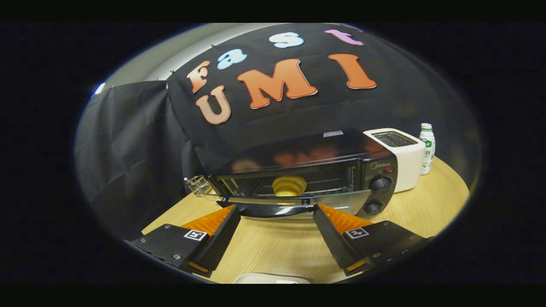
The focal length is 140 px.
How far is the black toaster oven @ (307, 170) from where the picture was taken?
I'd say 22.4 centimeters.

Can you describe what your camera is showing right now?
My two gripper fingers are reaching toward a black toaster oven with a yellow bowl inside, on a wooden table with a white toaster and a bottle beside it and a dark cloth with colourful letters behind.

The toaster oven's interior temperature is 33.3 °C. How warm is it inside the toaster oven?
33.3 °C

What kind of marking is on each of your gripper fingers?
Each finger has a small black-and-white square marker.

